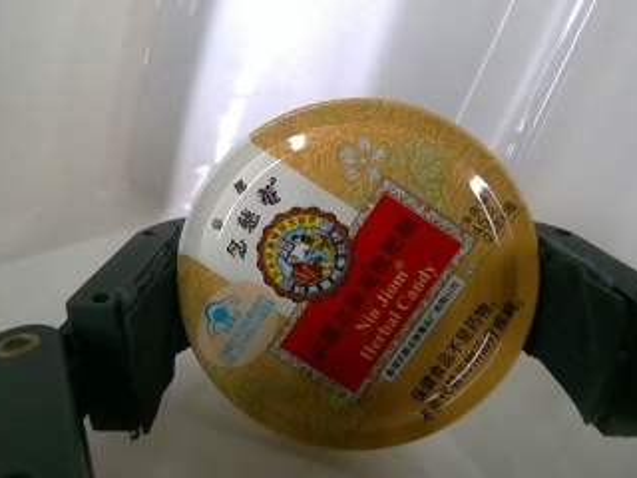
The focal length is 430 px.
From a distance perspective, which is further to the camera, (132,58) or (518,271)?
(132,58)

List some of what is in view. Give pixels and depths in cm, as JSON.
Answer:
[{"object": "round tin", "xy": [357, 273], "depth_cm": 8.1}]

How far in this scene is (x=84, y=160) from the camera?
0.18 meters

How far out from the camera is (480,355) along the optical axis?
0.274ft

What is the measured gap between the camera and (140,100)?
0.560 feet

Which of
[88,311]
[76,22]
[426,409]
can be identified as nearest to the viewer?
[88,311]

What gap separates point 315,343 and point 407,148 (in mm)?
40

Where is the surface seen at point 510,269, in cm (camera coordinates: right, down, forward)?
(3.6, 0.6, 8.2)

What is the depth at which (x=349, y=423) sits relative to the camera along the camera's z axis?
0.282ft

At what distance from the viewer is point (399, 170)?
7.8 cm

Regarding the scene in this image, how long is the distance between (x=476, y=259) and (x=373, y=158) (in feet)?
0.09

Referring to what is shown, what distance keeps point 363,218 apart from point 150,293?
0.131ft

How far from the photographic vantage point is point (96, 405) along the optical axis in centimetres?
6.9

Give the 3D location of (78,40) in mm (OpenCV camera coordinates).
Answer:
(-91, -75, 160)

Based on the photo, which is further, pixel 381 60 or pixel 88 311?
pixel 381 60

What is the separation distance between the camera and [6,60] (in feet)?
0.48

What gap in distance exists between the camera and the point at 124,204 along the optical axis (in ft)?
0.59

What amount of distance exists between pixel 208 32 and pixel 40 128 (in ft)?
0.24
